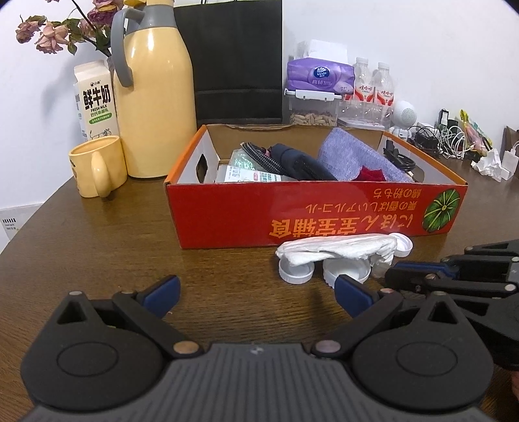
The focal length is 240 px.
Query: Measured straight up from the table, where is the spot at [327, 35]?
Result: Approx. 10.7 in
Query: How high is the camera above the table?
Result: Approx. 6.0 in
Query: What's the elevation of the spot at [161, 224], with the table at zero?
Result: Approx. 0.0 in
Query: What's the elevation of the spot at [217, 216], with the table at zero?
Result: Approx. 1.6 in
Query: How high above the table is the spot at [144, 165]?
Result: Approx. 1.0 in
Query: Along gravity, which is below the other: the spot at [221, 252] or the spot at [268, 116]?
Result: The spot at [221, 252]
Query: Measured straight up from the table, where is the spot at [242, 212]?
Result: Approx. 1.7 in
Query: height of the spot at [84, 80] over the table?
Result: Approx. 7.7 in
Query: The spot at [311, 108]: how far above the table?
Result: Approx. 3.4 in
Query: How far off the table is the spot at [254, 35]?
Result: Approx. 9.4 in
